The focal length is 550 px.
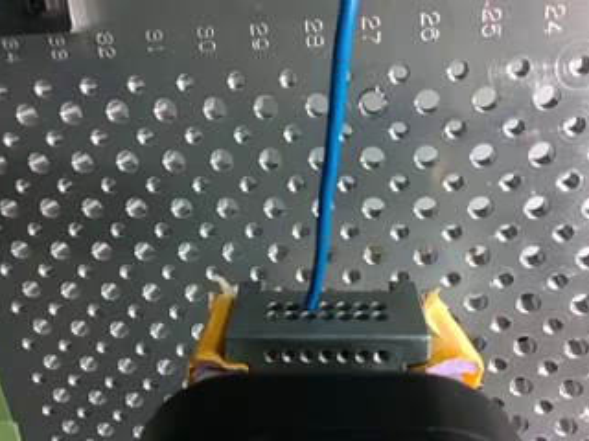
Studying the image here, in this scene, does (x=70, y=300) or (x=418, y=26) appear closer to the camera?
(x=418, y=26)

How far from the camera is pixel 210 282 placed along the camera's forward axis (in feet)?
0.797

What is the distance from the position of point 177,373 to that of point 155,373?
0.44 inches

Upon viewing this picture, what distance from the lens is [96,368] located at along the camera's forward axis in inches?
10.77

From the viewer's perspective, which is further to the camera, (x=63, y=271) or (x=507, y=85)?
(x=63, y=271)

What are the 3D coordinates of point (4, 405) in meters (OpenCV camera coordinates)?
(-0.151, 0.097, 0.295)

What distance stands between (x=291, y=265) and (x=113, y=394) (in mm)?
120

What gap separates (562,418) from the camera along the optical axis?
0.232m

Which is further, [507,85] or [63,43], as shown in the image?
[63,43]

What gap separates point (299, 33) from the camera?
0.653ft

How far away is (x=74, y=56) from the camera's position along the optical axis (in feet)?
0.718

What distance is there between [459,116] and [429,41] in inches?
1.11

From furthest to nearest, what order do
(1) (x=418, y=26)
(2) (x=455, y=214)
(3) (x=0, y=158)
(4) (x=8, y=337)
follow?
(4) (x=8, y=337)
(3) (x=0, y=158)
(2) (x=455, y=214)
(1) (x=418, y=26)

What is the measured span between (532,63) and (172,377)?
20.6 centimetres

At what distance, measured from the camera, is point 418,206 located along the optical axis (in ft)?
0.704

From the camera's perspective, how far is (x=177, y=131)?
221mm

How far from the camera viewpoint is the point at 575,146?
0.193m

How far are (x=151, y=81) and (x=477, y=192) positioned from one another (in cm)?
13.0

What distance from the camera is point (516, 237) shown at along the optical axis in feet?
0.684

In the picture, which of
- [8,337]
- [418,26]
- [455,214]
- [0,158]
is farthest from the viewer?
[8,337]

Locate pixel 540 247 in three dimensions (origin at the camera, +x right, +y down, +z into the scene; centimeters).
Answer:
(9.4, 1.0, 20.8)

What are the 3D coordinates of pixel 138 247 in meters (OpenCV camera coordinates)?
(-0.068, 0.012, 0.244)

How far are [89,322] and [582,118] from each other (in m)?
0.226
